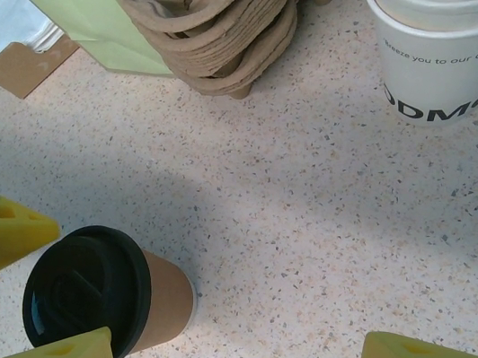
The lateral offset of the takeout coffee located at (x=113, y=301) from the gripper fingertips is 64mm left.
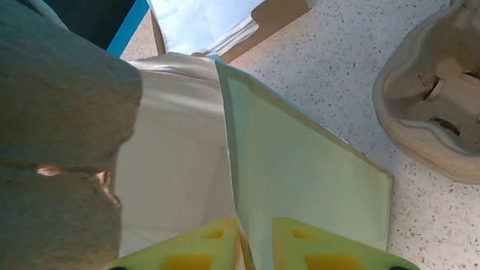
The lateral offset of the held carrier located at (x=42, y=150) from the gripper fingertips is 42mm left.
